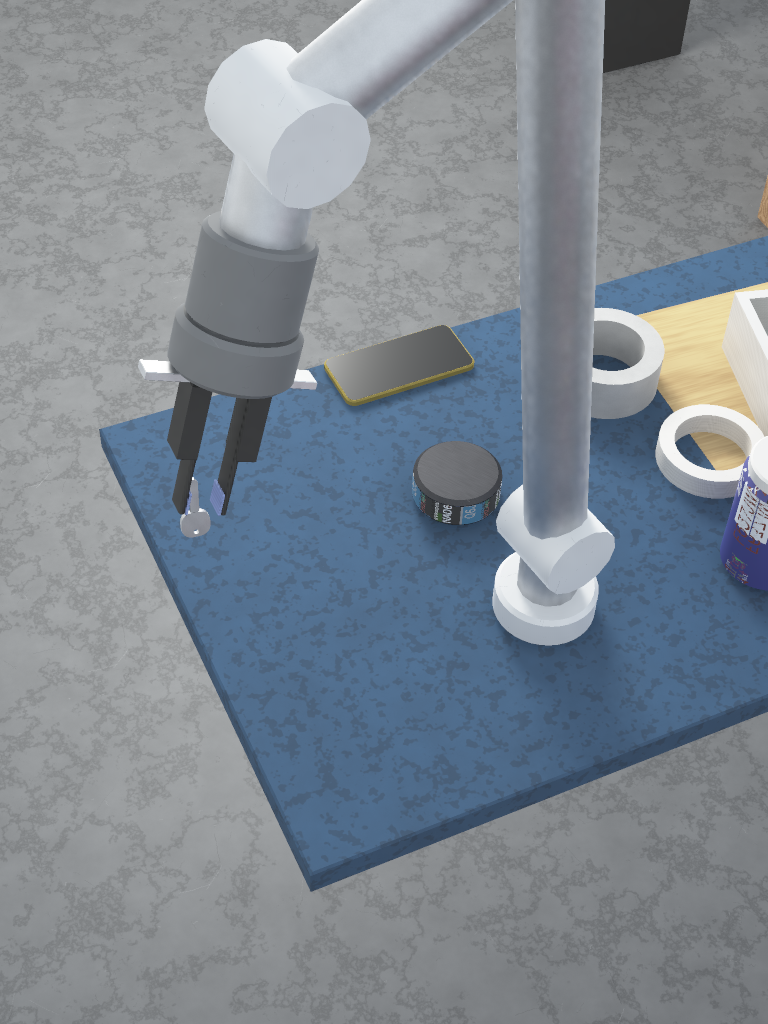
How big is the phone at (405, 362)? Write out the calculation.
True size ≈ 14.7 cm
Edges: (334, 384), (463, 345)
Size in pixels = √((463 − 334)² + (384 − 345)²) = 135 px
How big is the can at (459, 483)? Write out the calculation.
True size ≈ 8.4 cm
Edges: (412, 483), (501, 483)
Size in pixels = 501 − 412 = 89 px
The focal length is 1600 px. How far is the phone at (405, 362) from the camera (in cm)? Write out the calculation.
Depth = focal length × true size / size in pixels = 1600 × 14.7 / 135 = 174.2 cm
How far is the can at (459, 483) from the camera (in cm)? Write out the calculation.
Depth = focal length × true size / size in pixels = 1600 × 8.4 / 89 = 151.0 cm
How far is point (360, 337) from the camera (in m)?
2.842
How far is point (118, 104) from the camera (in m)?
3.295
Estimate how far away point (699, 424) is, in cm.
160.6
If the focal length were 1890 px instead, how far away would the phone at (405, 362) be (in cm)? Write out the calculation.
Depth = focal length × true size / size in pixels = 1890 × 14.7 / 135 = 205.8 cm
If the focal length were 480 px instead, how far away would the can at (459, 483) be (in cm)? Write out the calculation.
Depth = focal length × true size / size in pixels = 480 × 8.4 / 89 = 45.3 cm
